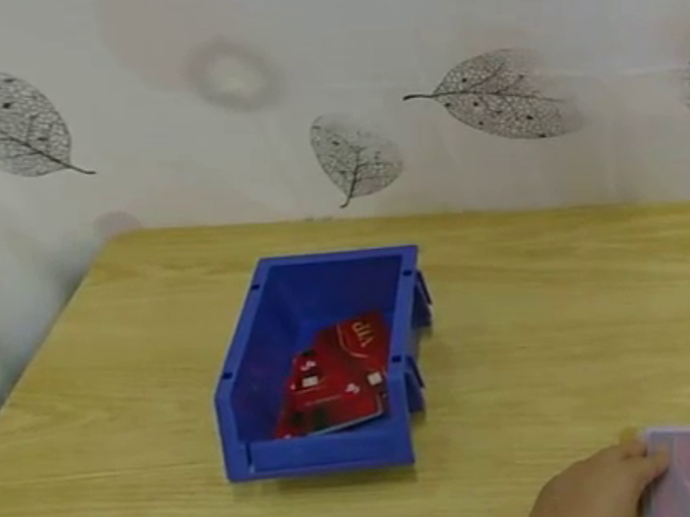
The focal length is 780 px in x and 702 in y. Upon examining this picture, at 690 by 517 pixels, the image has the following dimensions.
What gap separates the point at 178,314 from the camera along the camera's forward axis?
2.503ft

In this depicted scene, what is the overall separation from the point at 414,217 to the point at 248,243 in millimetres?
154

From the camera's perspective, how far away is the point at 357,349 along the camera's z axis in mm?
653

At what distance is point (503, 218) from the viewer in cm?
72.8

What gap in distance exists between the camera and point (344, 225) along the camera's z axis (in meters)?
0.78

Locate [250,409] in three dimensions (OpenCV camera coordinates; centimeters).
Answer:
(-6.1, 11.7, 60.6)

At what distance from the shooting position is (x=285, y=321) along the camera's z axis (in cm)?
67.7

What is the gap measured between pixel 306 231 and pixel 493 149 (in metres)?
0.20

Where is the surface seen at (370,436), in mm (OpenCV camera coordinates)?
(17, 133, 558)

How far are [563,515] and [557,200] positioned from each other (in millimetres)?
376

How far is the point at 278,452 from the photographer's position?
57.6 cm

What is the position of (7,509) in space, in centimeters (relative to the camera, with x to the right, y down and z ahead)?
(-21.5, 18.8, 64.9)

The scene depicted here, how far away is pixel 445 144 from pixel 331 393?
248mm

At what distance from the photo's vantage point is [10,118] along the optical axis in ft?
2.41

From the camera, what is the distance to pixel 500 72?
0.62 meters

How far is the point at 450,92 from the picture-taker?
0.64m
